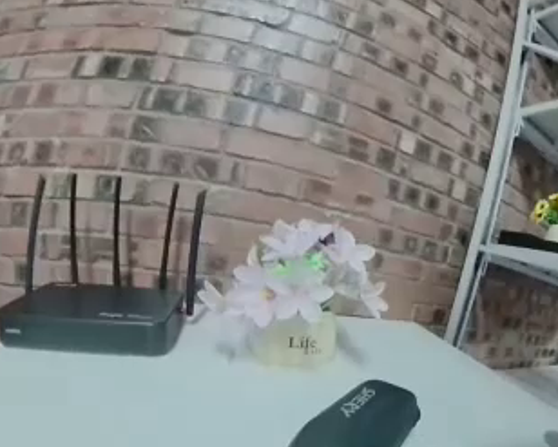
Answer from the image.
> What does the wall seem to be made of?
The wall seems to be made of bricks.
> Is point (470, 435) less than 8.3 cm out from the lens?
No.
> What's the camera depth reading for the spot at (355, 433) (cm)?
About 14.1 cm.
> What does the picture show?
A white table holds a black router with upright antennas, pale flowers in a pot labelled "Life" and a dark object with white lettering, with a brick wall and metal shelving behind.
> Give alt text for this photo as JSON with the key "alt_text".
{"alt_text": "A black router with several antennas and a pot of pale flowers on a white table in front of a brick wall"}
